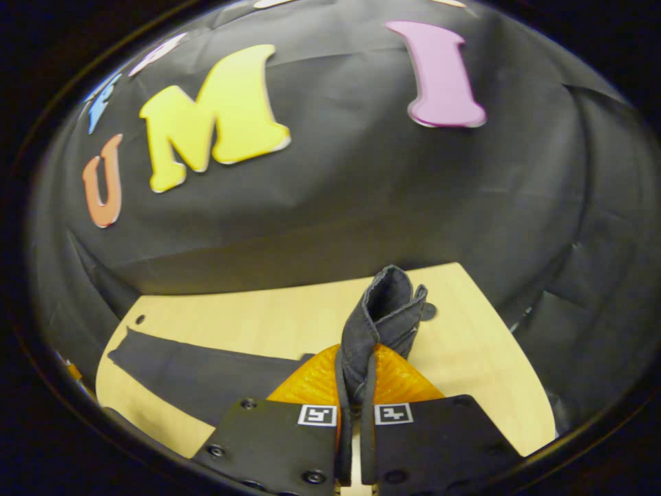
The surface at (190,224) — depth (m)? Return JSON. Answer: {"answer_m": 0.432}
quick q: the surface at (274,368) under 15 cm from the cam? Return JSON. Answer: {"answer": false}
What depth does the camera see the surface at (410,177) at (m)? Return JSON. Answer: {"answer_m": 0.372}
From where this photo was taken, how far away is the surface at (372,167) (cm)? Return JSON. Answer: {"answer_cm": 36.2}
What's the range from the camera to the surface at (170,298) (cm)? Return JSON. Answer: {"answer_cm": 59.1}
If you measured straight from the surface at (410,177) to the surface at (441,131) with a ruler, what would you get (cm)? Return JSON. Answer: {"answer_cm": 12.2}
